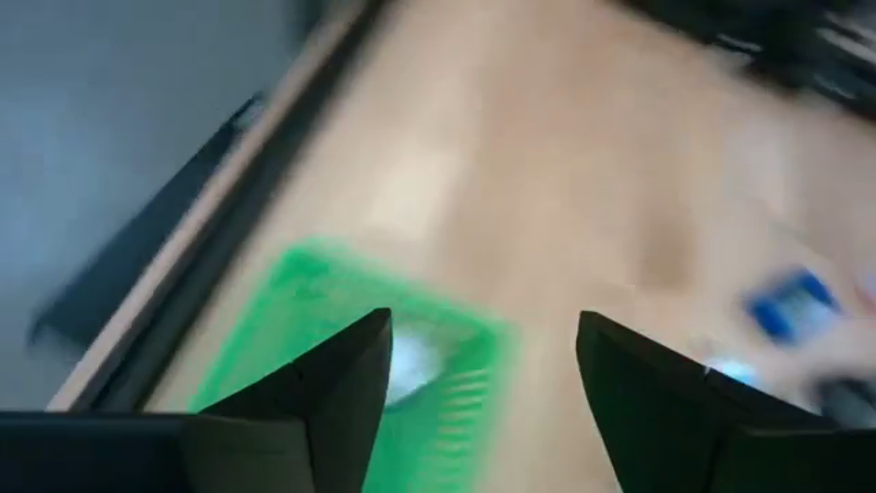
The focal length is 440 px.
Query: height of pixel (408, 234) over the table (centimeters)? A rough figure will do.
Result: 0
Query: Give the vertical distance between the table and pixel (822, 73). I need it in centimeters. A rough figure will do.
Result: 2
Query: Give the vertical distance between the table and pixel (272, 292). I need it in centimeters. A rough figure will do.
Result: 4
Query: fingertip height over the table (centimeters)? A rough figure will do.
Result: 15
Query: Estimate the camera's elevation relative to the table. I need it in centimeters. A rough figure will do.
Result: 25
